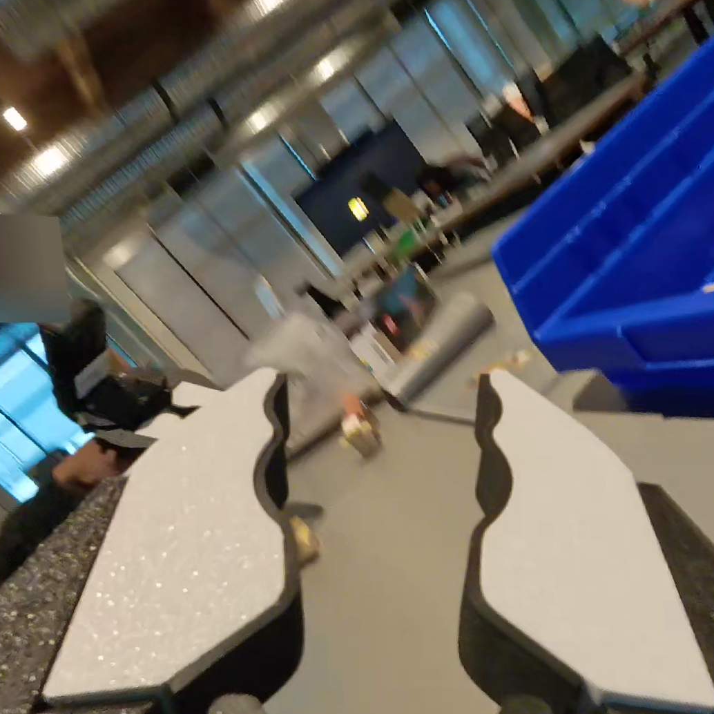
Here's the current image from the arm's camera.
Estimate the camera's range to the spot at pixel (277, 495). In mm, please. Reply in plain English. The range from the camera to the spot at pixel (277, 495) is 102 millimetres.
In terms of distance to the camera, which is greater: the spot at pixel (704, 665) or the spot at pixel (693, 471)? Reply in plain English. Measured from the camera, the farther of the spot at pixel (704, 665) and the spot at pixel (693, 471) is the spot at pixel (693, 471).
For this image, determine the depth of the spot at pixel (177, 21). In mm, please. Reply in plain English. The spot at pixel (177, 21) sits 4873 millimetres from the camera.
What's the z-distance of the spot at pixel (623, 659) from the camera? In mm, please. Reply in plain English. The spot at pixel (623, 659) sits 60 millimetres from the camera.
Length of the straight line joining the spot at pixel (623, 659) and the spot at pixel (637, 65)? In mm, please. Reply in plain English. The distance from the spot at pixel (623, 659) to the spot at pixel (637, 65) is 5605 millimetres.
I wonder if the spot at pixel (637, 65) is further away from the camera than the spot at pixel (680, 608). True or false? true
